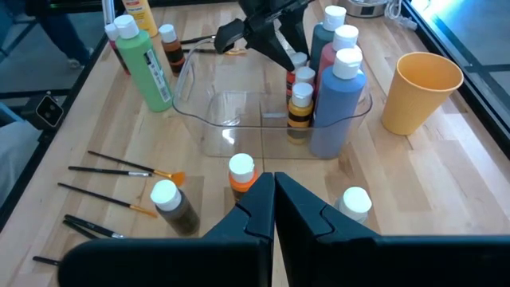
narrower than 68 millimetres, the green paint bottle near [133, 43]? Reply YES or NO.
YES

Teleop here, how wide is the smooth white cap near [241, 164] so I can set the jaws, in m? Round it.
around 0.03 metres

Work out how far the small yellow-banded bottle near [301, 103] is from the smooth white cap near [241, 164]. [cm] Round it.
around 13 centimetres

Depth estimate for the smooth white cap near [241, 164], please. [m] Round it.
around 0.28 metres

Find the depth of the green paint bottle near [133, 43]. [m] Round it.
around 0.37 metres

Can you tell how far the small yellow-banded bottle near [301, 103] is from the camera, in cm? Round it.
around 35 centimetres

